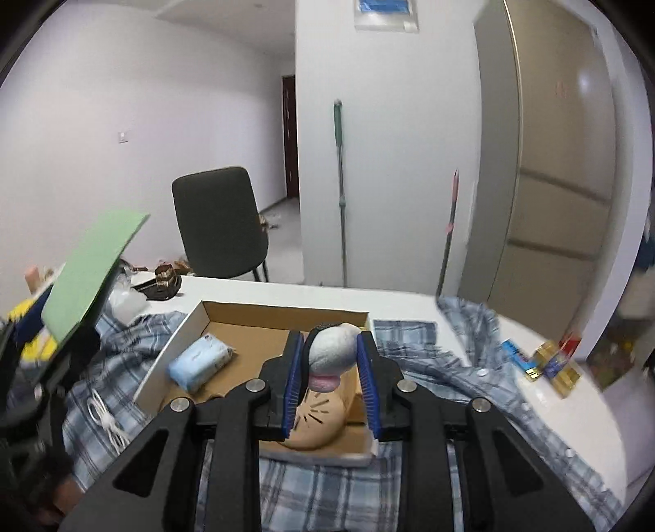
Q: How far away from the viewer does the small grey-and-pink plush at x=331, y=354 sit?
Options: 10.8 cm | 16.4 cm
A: 10.8 cm
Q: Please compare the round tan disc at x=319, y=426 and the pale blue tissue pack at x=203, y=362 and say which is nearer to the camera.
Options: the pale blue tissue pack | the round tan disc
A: the round tan disc
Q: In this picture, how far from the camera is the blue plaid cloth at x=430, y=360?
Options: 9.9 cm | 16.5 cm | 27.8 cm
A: 27.8 cm
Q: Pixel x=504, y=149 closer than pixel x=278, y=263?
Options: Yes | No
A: Yes
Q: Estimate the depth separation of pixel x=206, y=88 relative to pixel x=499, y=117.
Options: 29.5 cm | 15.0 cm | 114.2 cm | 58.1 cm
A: 114.2 cm
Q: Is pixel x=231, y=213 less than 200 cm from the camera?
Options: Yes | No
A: Yes
